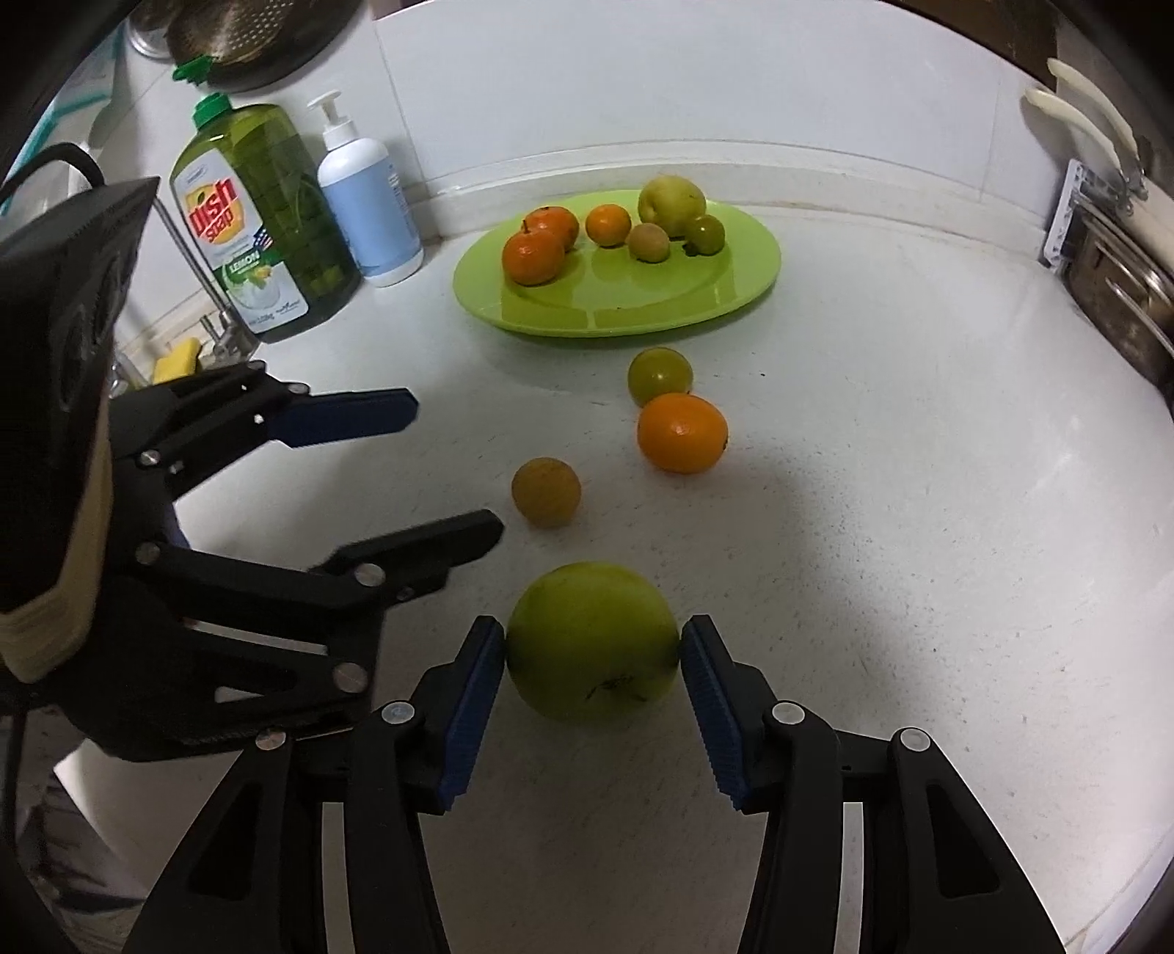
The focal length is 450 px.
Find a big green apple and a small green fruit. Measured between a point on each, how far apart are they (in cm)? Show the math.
Big green apple: at (591, 641), depth ≈ 10.1 cm
Small green fruit: at (659, 376), depth ≈ 19.0 cm
Difference across the image ≈ 9.2 cm
Depth difference = 19.0 - 10.1 = 8.9 cm
Total distance = √(difference across the image² + depth difference²) = √(9.2² + 8.9²) = 12.8 cm
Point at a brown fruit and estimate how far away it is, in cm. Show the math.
Location: (545, 492)
Edges: (546, 457), (546, 530)
Size in the image = 530 - 457 = 73 px
Real size ≈ 2.8 cm
Distance = focal length × real size / size in the image = 450 × 2.8 / 73 = 17.3 cm
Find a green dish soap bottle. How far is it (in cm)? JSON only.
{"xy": [265, 221], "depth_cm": 22.4}
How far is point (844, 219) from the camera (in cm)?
31.4
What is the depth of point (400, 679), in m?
0.154
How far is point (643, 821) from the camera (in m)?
0.118
